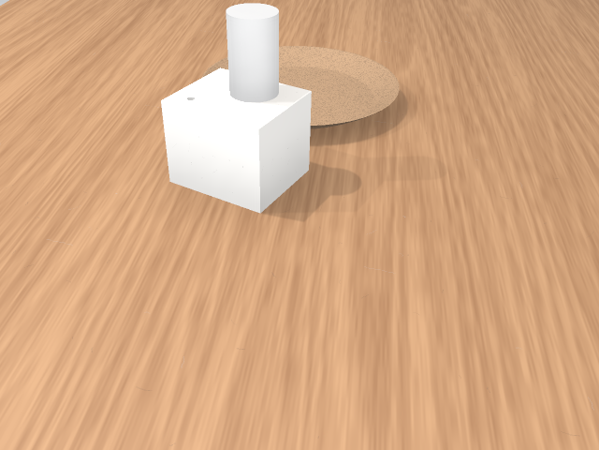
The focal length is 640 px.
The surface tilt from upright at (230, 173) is 0°.
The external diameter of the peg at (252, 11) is 0.027 m.
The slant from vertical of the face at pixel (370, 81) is 61°.
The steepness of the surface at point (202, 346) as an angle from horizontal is 0°.
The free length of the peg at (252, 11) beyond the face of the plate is 0.044 m.
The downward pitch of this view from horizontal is 35°.
